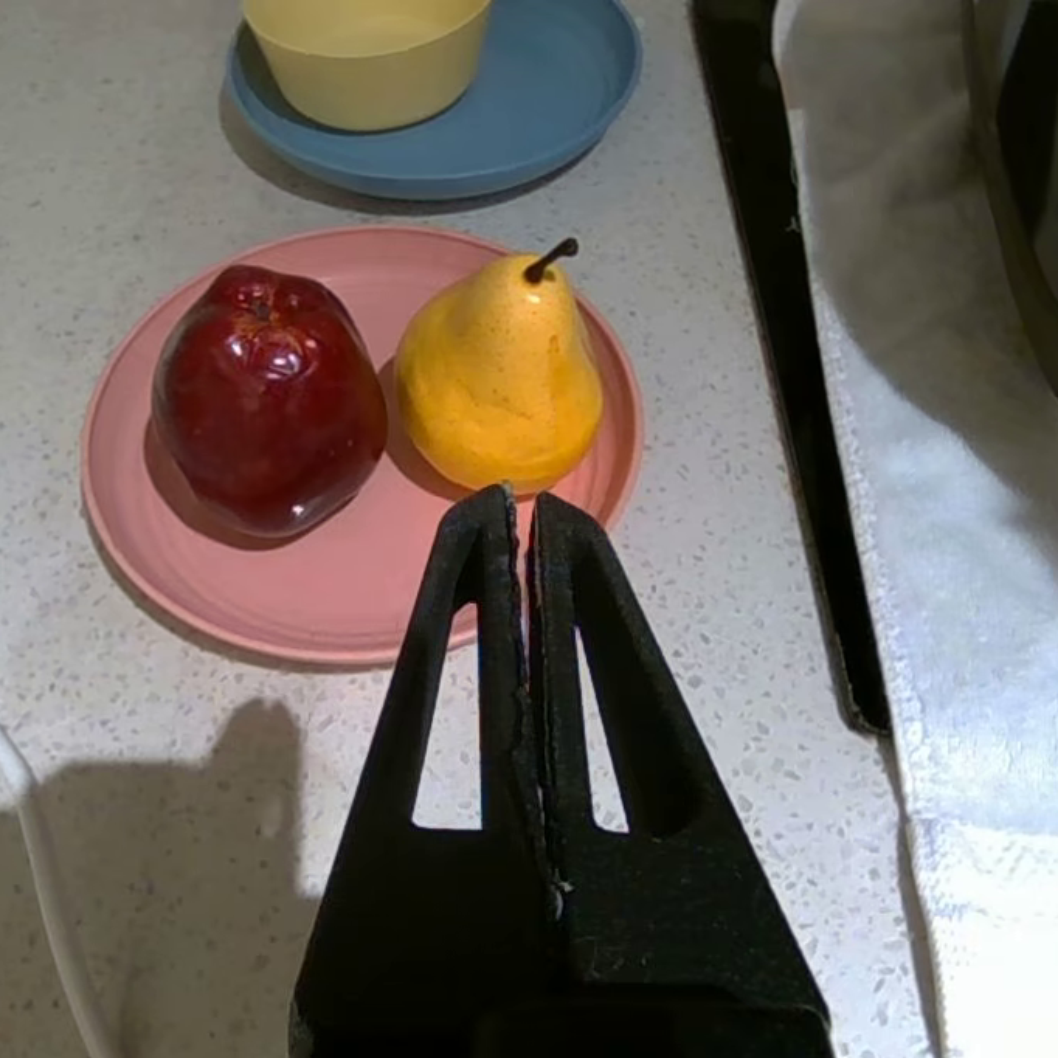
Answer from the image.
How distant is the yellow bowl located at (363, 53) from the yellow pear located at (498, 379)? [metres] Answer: ~0.214 metres
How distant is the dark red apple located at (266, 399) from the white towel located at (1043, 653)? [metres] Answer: ~0.252 metres
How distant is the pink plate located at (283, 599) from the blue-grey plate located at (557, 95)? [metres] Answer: ~0.301 metres
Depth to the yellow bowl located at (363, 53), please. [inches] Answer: ~16.9 inches
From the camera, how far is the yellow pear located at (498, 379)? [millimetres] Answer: ~302 millimetres
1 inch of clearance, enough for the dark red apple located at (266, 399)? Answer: No
